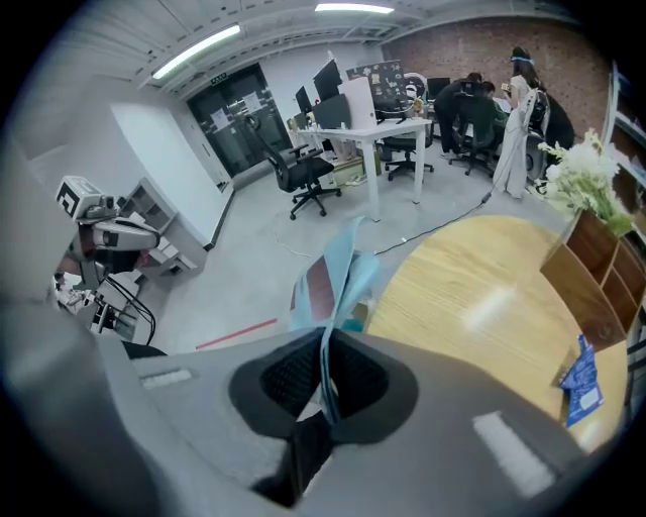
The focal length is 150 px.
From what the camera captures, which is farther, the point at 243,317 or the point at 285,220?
the point at 285,220

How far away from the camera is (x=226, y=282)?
138.6 centimetres

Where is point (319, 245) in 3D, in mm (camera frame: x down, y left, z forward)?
(-77, 64, 1338)

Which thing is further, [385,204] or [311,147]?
[311,147]

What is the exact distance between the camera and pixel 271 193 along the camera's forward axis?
2506 mm

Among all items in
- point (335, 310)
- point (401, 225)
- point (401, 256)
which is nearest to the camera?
point (335, 310)

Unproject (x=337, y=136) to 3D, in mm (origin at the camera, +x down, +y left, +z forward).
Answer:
(-999, -92, 1103)

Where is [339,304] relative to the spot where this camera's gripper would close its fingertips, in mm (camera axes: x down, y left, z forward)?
(-17, -16, 1)

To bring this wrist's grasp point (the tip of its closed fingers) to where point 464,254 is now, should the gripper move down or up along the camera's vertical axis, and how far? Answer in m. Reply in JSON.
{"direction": "up", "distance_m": 0.052}

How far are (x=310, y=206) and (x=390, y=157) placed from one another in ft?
5.214

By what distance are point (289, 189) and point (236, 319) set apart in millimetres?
1286

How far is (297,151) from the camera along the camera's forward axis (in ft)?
5.126

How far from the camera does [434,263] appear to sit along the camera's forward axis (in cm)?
21.5

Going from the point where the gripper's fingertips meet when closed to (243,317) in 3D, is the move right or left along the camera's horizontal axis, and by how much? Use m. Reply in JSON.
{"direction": "left", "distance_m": 0.654}

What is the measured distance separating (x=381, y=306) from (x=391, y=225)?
120.7 centimetres

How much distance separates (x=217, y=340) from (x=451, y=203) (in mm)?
2464

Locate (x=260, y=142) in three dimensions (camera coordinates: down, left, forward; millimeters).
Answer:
(-929, 547, 1042)

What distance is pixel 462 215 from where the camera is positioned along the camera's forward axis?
3.595 feet

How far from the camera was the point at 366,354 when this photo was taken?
0.223 feet

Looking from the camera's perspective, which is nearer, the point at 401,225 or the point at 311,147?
the point at 401,225

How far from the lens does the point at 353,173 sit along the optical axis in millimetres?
1868

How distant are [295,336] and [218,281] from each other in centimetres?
178.5

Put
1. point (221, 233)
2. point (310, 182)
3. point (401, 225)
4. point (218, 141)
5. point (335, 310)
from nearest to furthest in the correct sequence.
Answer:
point (335, 310) → point (401, 225) → point (310, 182) → point (221, 233) → point (218, 141)

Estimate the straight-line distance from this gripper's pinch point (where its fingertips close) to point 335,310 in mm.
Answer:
18

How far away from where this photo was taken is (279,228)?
1699mm

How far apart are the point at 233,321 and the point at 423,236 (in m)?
1.675

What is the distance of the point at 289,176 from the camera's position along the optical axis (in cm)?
130.8
